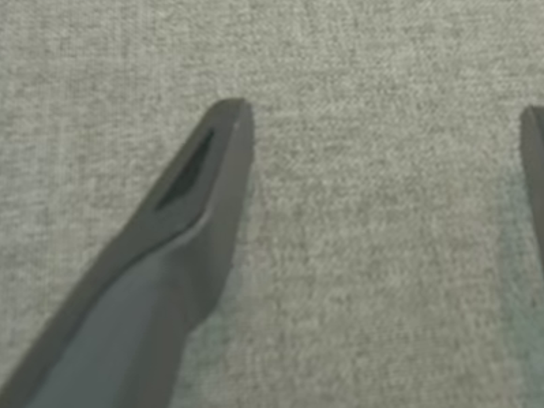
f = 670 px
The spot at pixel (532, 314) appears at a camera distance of 9.8 centimeters.
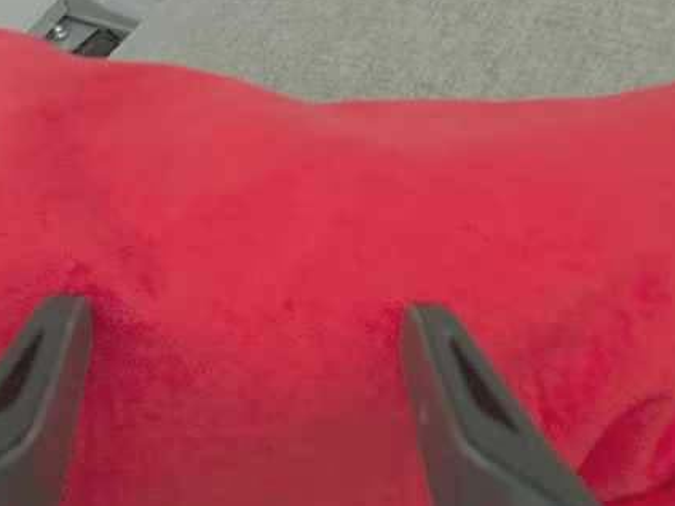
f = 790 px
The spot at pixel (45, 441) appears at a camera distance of 8.2 centimeters.
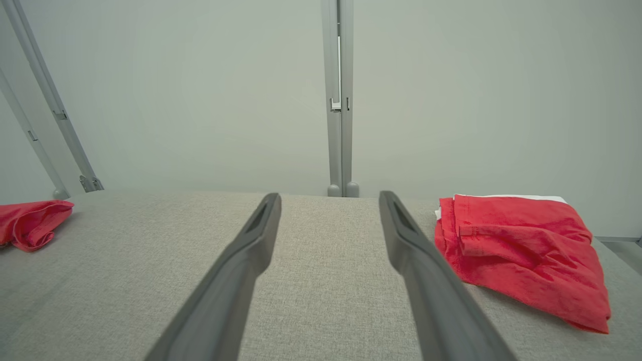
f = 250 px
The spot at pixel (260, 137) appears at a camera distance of 74.2 centimeters.
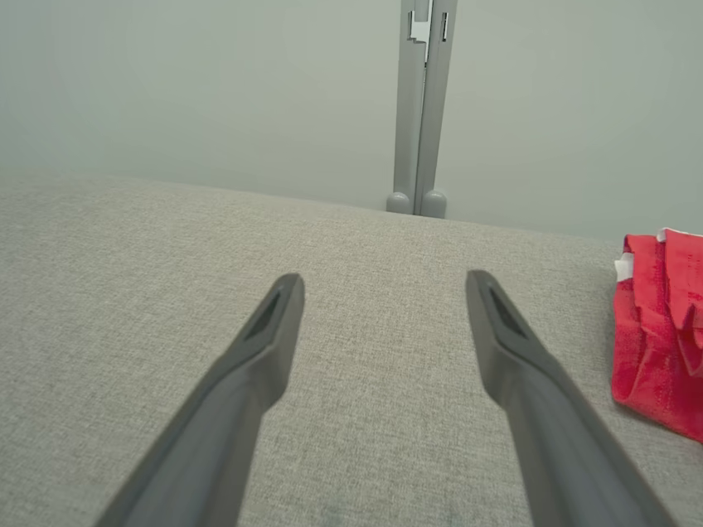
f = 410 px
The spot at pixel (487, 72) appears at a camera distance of 53.7 centimeters.
